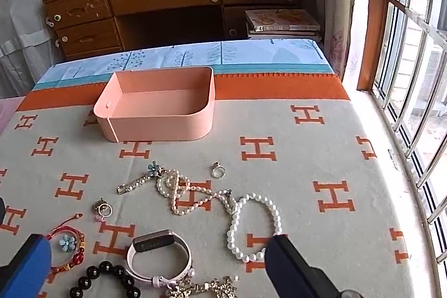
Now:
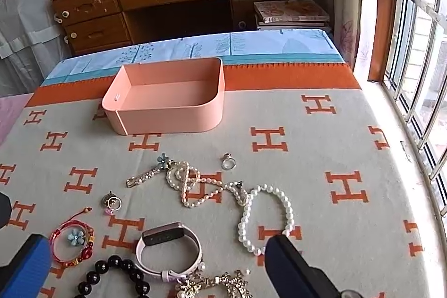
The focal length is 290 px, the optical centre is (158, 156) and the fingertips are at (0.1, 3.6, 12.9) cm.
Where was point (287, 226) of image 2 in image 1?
[275, 234]
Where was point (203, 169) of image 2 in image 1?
[193, 177]
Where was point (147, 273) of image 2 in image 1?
[138, 279]
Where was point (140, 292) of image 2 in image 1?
[131, 297]
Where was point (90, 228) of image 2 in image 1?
[81, 234]
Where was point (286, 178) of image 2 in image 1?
[274, 187]
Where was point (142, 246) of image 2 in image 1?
[133, 253]
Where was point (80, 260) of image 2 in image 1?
[71, 265]
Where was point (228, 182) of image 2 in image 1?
[217, 190]
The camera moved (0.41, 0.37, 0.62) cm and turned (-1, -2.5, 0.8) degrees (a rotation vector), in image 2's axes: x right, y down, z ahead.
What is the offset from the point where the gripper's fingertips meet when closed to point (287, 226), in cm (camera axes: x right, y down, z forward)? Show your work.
Match in image 1: (275, 234)
Lens distortion: too large to triangulate
Depth ≈ 27.2 cm
Right of the camera ≈ 13.4 cm
Down from the camera ≈ 7.2 cm
Offset = (right, down, depth) - fingertips = (13.4, 7.2, 27.2) - (0.1, 3.6, 12.9) = (13.3, 3.6, 14.3) cm
Between the fingers? no
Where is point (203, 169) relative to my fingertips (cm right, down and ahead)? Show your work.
Match in image 1: (193, 177)
Lens distortion: small
With the camera's turn undone = (193, 177) rotated by (1, 2.5, -0.8) degrees = (206, 171)
Parallax in x = 206 - 203 = 3 px, too small to triangulate
Depth ≈ 35.7 cm
Right of the camera ≈ 5.7 cm
Down from the camera ≈ 1.6 cm
Offset = (right, down, depth) - fingertips = (5.7, 1.6, 35.7) - (0.1, 3.6, 12.9) = (5.6, -2.0, 22.8) cm
Between the fingers? no
